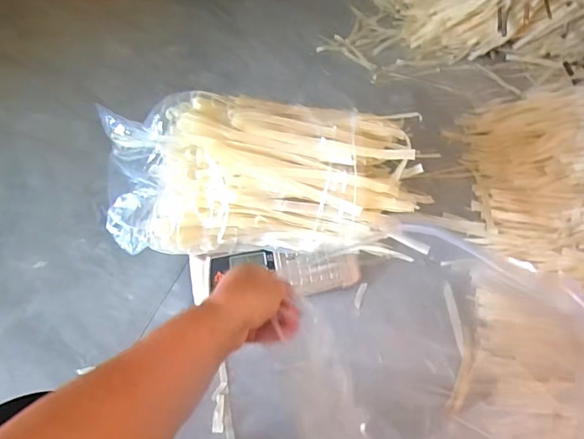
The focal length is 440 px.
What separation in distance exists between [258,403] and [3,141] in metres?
1.017

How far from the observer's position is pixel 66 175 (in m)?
1.127

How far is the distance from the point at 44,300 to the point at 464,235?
0.916m

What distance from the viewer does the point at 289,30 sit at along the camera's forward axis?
1.710m

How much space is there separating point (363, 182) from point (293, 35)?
118.6 cm

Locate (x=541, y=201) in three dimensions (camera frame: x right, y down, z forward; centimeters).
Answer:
(61.5, -4.5, 107.6)

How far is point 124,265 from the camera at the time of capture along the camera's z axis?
943 millimetres

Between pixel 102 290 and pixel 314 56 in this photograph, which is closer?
pixel 102 290

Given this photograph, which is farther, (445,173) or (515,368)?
(445,173)

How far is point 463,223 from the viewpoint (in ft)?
3.389

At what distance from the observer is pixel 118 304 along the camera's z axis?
0.888m

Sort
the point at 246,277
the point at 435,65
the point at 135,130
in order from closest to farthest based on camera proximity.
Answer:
the point at 246,277 → the point at 135,130 → the point at 435,65

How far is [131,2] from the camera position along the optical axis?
1832mm

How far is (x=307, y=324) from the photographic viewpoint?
852 millimetres

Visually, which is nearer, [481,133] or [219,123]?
[219,123]

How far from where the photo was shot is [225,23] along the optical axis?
1.737 meters

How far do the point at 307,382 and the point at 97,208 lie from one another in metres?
0.656

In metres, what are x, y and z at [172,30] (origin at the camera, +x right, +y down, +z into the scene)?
(-0.461, -0.732, 1.693)

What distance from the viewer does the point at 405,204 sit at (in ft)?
2.428

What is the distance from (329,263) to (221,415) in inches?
13.62

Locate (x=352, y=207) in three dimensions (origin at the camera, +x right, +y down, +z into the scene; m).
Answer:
(0.099, -0.020, 0.712)

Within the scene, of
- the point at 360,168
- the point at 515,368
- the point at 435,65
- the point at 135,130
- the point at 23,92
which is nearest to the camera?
the point at 360,168

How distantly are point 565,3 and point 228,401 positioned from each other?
149.2 cm
